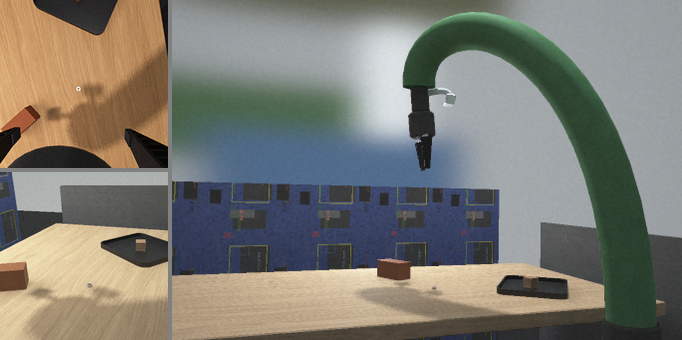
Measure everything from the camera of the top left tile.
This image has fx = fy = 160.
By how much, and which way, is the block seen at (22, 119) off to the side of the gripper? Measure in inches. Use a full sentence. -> Measured sideways from the fingers, the position of the block seen at (22, 119) is 6 inches left.
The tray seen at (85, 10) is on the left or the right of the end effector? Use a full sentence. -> To bring the tool in line with the tray seen at (85, 10), nudge it right.
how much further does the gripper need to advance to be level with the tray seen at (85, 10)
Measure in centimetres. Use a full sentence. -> Moving straight along its axis, the tool tip reaches the level of the tray seen at (85, 10) after 29 centimetres.
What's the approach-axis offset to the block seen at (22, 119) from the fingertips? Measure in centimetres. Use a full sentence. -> Depth-wise, along the approach, the block seen at (22, 119) lies in front of the fingers by 23 centimetres.
